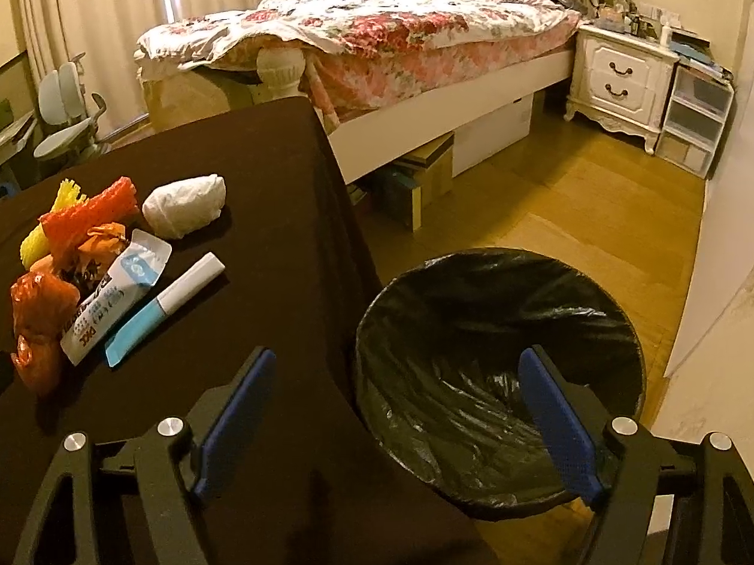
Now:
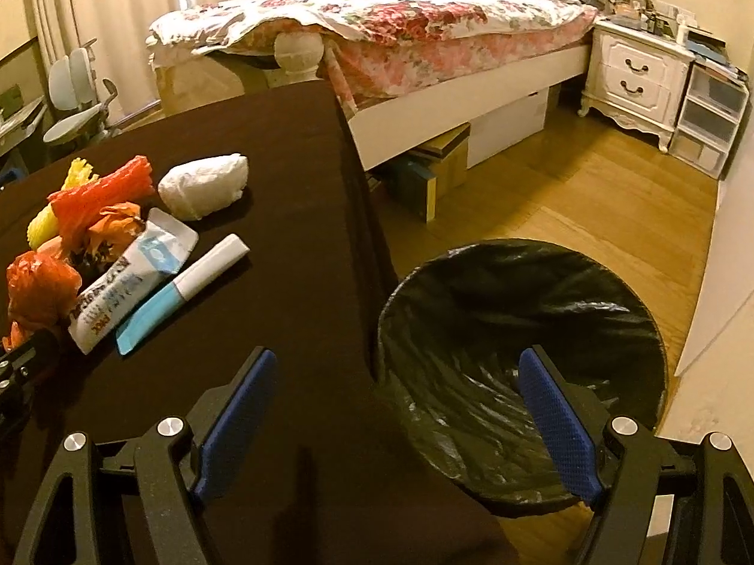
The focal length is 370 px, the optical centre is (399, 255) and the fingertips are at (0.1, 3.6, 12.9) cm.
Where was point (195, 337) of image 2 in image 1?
[175, 348]
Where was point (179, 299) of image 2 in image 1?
[162, 314]
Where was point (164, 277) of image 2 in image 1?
[145, 291]
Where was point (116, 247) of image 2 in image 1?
[103, 266]
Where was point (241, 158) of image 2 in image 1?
[218, 179]
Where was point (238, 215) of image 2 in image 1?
[218, 233]
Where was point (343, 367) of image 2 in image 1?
[319, 378]
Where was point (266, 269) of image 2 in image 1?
[243, 285]
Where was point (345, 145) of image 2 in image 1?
[324, 161]
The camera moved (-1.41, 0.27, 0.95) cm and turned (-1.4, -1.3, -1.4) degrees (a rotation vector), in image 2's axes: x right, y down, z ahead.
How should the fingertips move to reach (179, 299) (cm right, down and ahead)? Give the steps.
Match in image 1: (162, 314)
Lens distortion: too large to triangulate
Estimated depth ≈ 16.6 cm
Right of the camera ≈ -11.4 cm
Down from the camera ≈ 2.3 cm
Offset = (right, down, depth) − fingertips = (-11.4, 2.3, 16.6) − (0.1, 3.6, 12.9) = (-11.5, -1.3, 3.7) cm
Would the fingertips close on that exact spot? no
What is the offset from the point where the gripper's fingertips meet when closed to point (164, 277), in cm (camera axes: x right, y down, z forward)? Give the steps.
Match in image 1: (145, 291)
Lens distortion: too large to triangulate
Estimated depth ≈ 18.1 cm
Right of the camera ≈ -13.5 cm
Down from the camera ≈ 1.2 cm
Offset = (right, down, depth) − fingertips = (-13.5, 1.2, 18.1) − (0.1, 3.6, 12.9) = (-13.6, -2.4, 5.2) cm
Would the fingertips close on that exact spot? no
